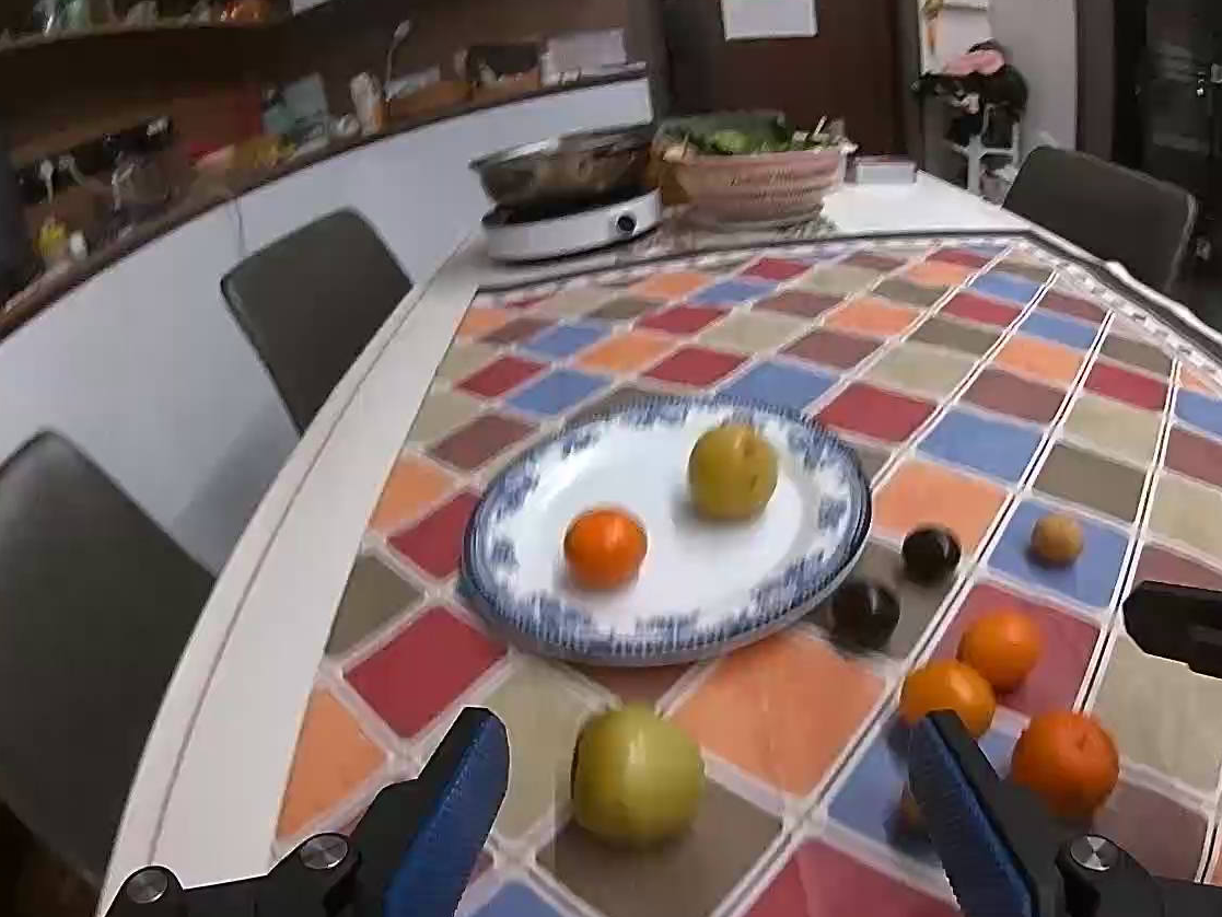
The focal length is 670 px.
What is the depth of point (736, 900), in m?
0.21
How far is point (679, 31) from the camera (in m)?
1.85
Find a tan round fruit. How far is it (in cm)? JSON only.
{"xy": [1058, 538], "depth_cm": 29.8}
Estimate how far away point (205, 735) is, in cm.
27.5
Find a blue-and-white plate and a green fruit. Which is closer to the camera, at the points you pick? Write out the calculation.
Blue-and-white plate: pixel (712, 588), depth ≈ 32.1 cm
Green fruit: pixel (639, 766), depth ≈ 20.5 cm
Comparison: 20.5 < 32.1
Answer: green fruit
